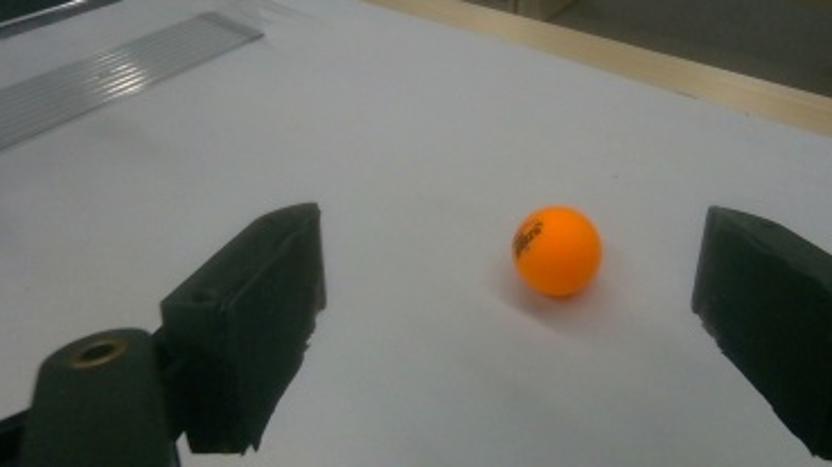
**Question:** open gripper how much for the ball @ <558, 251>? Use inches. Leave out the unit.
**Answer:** 1.5

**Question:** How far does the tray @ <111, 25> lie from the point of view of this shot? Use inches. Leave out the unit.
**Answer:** 13.8

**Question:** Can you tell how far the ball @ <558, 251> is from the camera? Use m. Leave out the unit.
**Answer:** 0.210

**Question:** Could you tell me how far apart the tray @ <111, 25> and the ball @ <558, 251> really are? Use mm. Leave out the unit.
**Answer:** 357

